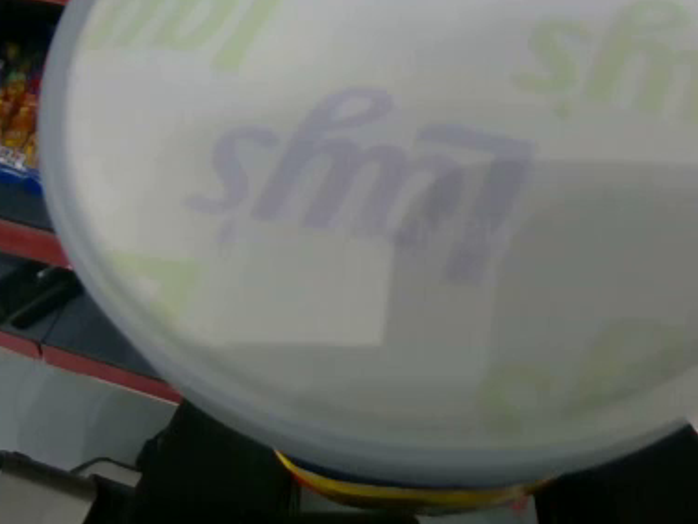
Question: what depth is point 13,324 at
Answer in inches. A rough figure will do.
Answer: Roughly 44in.

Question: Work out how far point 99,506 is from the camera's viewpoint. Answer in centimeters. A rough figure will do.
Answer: Roughly 27cm.

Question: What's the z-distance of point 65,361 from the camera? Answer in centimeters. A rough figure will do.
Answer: Roughly 113cm.

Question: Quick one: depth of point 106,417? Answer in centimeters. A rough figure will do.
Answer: Roughly 113cm.

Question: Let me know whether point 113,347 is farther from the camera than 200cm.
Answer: No.

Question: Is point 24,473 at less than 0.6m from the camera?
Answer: Yes.

